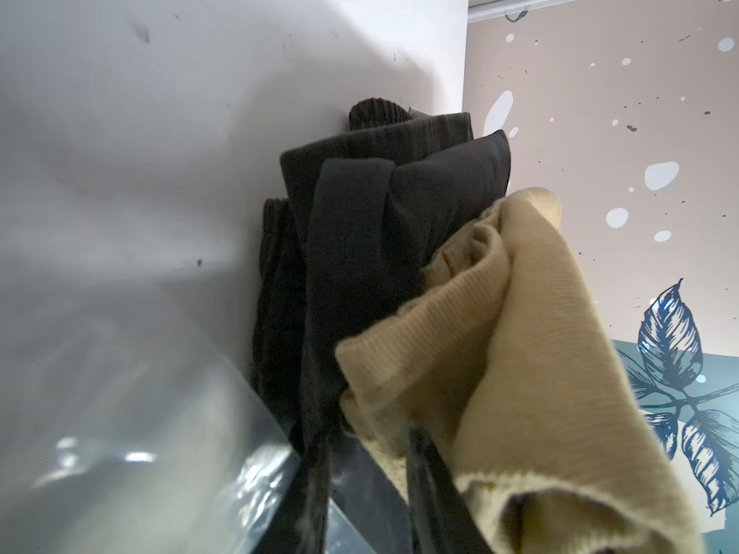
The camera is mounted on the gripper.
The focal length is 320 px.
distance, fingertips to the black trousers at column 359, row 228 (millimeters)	60
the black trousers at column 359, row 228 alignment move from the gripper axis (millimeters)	left 2 / up 58
